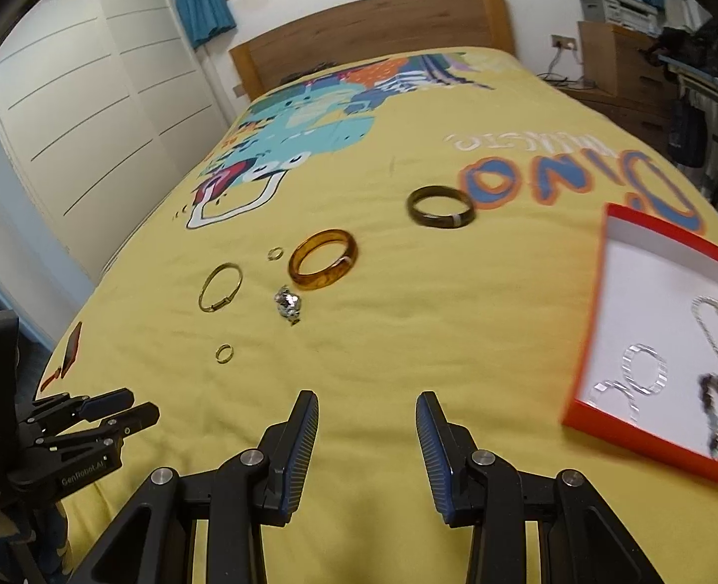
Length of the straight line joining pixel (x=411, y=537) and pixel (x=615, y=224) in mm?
The actual distance between pixel (x=411, y=537) and pixel (x=615, y=224) is close to 307 millimeters.

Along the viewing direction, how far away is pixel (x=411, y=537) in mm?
In this image, the depth of pixel (x=411, y=537) is roughly 128 millimeters.

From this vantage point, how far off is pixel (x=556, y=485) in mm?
The distance from the camera to pixel (x=556, y=485) is 57 millimeters.

